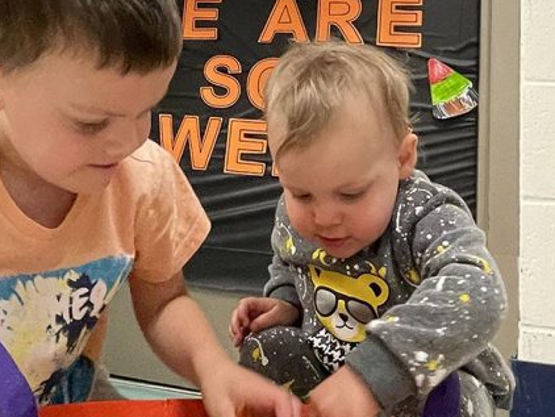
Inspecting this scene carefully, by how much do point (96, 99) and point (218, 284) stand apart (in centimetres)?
88

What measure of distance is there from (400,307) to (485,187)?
0.67 meters

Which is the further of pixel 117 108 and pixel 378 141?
pixel 378 141

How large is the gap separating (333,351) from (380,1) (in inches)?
30.4

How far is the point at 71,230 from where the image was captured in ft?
2.04

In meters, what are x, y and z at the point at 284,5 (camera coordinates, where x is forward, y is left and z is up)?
(1.36, -0.01, 0.39)

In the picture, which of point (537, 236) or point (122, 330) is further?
point (122, 330)

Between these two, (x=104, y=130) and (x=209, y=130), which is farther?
(x=209, y=130)

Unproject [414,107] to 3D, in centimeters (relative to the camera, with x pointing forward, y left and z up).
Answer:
(126, -25, 18)

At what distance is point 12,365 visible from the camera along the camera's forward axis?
0.39m

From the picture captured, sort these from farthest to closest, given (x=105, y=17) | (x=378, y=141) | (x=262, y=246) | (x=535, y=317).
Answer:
(x=262, y=246) → (x=535, y=317) → (x=378, y=141) → (x=105, y=17)

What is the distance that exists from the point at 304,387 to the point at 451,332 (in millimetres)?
256

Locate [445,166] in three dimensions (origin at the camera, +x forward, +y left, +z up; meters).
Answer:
(1.23, -0.29, 0.07)

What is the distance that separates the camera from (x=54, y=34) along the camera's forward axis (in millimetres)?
490

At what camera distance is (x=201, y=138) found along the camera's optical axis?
139cm

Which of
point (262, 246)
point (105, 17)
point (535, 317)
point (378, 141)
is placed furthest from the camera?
point (262, 246)

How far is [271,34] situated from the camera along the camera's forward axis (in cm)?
136

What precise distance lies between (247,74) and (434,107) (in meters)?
0.36

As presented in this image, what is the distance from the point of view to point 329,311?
778 millimetres

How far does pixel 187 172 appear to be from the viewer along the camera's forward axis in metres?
1.39

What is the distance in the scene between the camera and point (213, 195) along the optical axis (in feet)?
4.50

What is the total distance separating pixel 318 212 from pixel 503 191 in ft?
1.94

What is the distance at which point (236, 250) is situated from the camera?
1350mm
